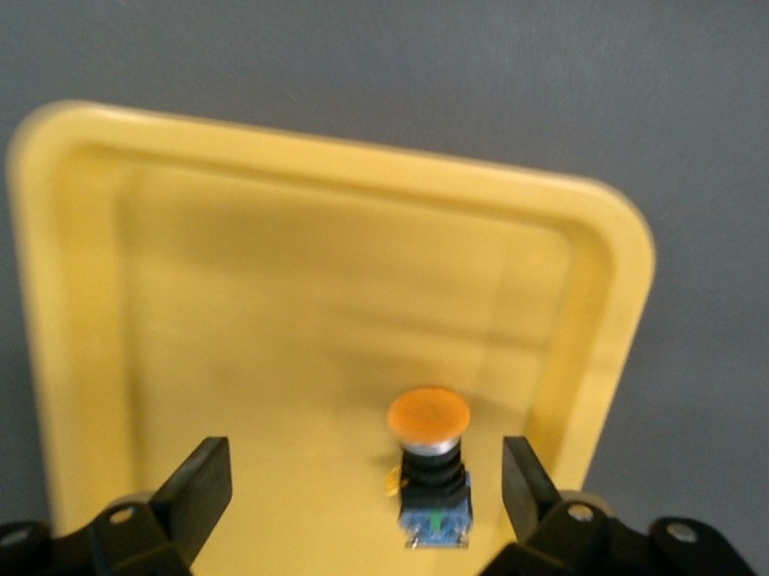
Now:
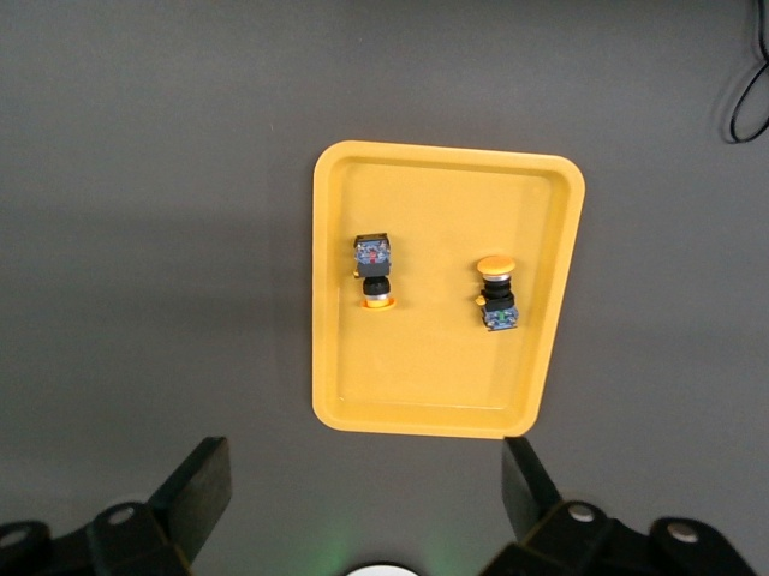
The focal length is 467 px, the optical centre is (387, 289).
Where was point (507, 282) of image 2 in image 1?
[452, 456]
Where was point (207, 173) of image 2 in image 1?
out of view
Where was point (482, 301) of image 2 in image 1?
[394, 488]
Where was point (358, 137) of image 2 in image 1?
[144, 105]
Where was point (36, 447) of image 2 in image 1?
out of view
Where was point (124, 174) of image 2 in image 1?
out of view
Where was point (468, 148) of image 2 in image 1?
[383, 147]
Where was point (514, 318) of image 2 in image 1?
[465, 527]
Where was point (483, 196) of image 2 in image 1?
[415, 258]
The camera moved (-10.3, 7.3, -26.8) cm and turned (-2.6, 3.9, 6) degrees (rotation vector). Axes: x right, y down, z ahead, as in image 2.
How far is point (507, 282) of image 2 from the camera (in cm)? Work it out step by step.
Same point in image 1: (452, 456)
Lens distortion: small
Without the rotation = (452, 456) rotated by (2.6, -3.9, -6) degrees = (435, 425)
Parallax in y = 425 - 282 = 143 px
Pixels from centre = 425 - 289 = 136 px
Depth = (focal length * move down - pixels from centre * move ahead) / parallax = (467 * 7.3 - 136 * (-26.8)) / 143 = (3409.1 - (-3644.8)) / 143 = 7053.9 / 143 = 49.3 cm
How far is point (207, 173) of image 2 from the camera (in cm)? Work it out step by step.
Same point in image 1: out of view, so can't triangulate
Depth ≈ 48.0 cm
